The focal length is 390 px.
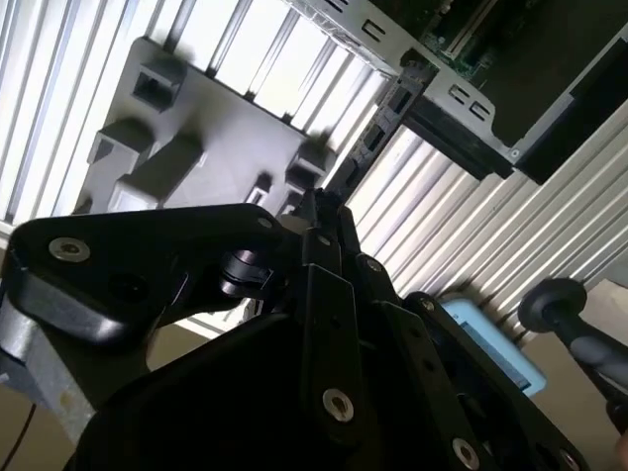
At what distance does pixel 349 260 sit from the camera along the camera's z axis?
0.413 feet

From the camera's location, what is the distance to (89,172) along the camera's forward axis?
381mm

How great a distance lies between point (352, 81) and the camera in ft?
1.152

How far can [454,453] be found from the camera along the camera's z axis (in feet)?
0.204

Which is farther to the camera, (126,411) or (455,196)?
(455,196)

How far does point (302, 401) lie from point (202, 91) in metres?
0.340

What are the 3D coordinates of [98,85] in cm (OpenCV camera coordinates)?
(-19.4, -13.5, 34.8)

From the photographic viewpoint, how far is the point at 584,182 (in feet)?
1.325

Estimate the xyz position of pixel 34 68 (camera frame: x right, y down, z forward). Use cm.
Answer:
(-24.6, -14.7, 34.0)

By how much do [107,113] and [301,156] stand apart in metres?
0.186

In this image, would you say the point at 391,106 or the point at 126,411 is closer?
the point at 126,411

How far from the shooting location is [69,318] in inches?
2.51

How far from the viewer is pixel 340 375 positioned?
7.0 cm

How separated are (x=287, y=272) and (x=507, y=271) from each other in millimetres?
416

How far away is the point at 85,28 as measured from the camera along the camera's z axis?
326 mm

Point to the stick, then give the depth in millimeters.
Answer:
[368, 145], 153 millimeters

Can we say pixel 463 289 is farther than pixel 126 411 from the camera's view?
Yes

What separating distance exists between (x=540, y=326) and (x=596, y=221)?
0.461 feet
